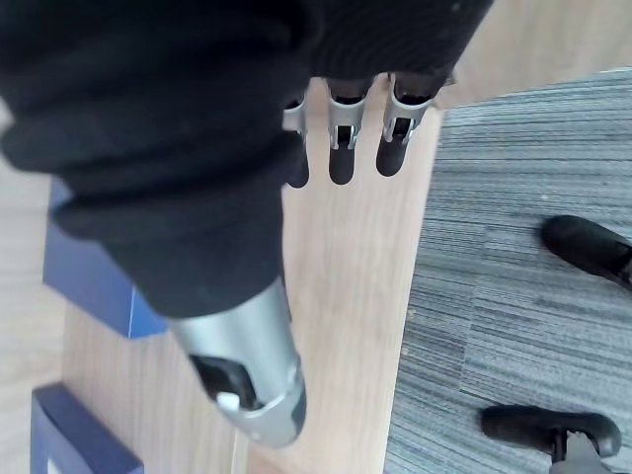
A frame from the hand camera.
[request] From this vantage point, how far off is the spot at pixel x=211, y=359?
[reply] 0.077 meters.
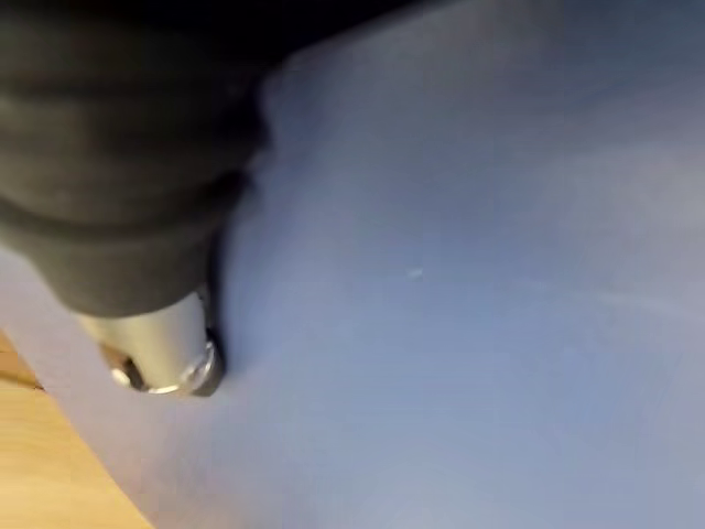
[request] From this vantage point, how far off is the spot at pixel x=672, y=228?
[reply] 0.040 meters.
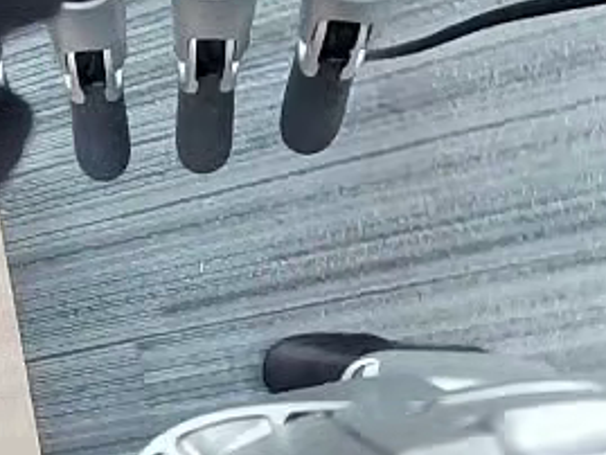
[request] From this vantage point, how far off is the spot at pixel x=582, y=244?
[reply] 0.606 meters.
